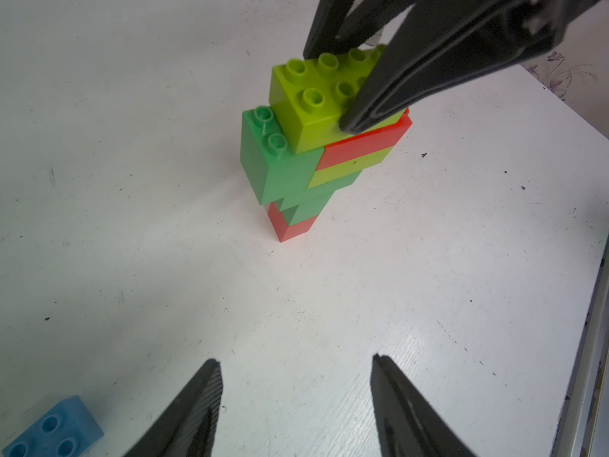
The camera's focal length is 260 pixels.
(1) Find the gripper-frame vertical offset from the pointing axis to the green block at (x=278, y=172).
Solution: Move 5.3 cm up.
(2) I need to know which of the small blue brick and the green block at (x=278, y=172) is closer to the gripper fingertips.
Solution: The green block is nearer.
